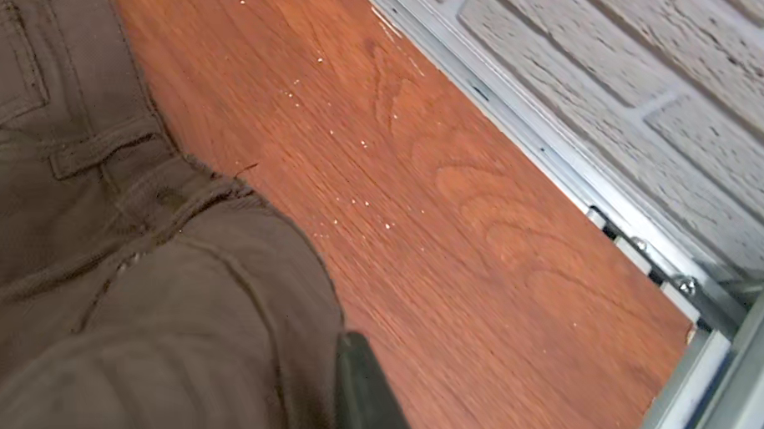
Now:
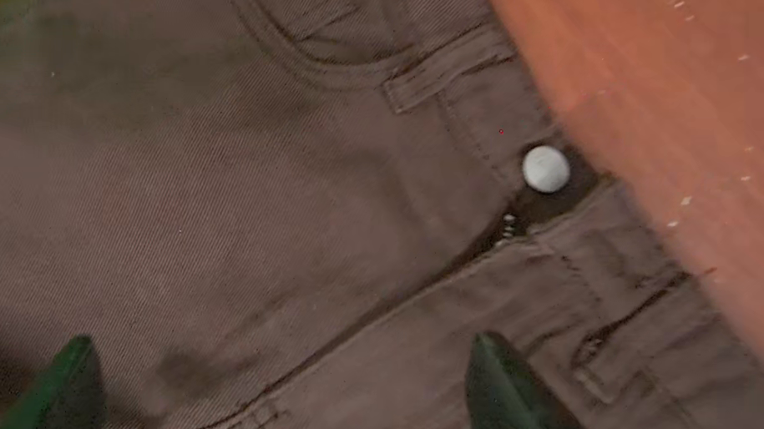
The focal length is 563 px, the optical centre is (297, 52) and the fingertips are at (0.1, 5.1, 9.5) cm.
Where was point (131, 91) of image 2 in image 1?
out of view
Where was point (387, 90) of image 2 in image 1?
[52, 161]
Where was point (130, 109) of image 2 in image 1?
out of view
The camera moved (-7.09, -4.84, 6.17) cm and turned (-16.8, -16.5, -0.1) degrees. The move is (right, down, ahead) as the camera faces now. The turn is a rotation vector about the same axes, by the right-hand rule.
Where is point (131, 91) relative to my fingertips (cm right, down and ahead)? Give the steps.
In image 1: out of view, so can't triangulate
Depth ≈ 26.1 cm
Right of the camera = (x - centre x) × depth / focal length = (131 - 297) × 26.1 / 563 = -7.7 cm
Down from the camera = (y - centre y) × depth / focal length = (91 - 52) × 26.1 / 563 = 1.8 cm
From the fingertips = (right, down, depth) - fingertips = (-7.7, 1.8, 26.1) - (0.1, 5.1, 9.5) = (-7.8, -3.3, 16.6) cm
Would the fingertips close on that exact spot? no
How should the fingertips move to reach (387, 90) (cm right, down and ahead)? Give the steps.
In image 1: (52, 161)
Lens distortion: small
With the camera's turn undone = (52, 161) rotated by (16.8, 16.5, 0.1) degrees = (230, -9)
Parallax in x = 230 - 387 = -157 px
Pixels from centre = 230 - 297 = -67 px
Depth = (focal length × move right - pixels from centre × move ahead) / parallax = (563 × (-7.09) - (-67) × 6.17) / (-157) = (-3991.67 - (-413.39)) / (-157) = -3578.28 / (-157) = 22.8 cm
Right of the camera = (x - centre x) × depth / focal length = (387 - 297) × 22.8 / 563 = 3.6 cm
Down from the camera = (y - centre y) × depth / focal length = (90 - 52) × 22.8 / 563 = 1.5 cm
From the fingertips = (right, down, depth) - fingertips = (3.6, 1.5, 22.8) - (0.1, 5.1, 9.5) = (3.5, -3.6, 13.3) cm
Would the fingertips close on that exact spot? no
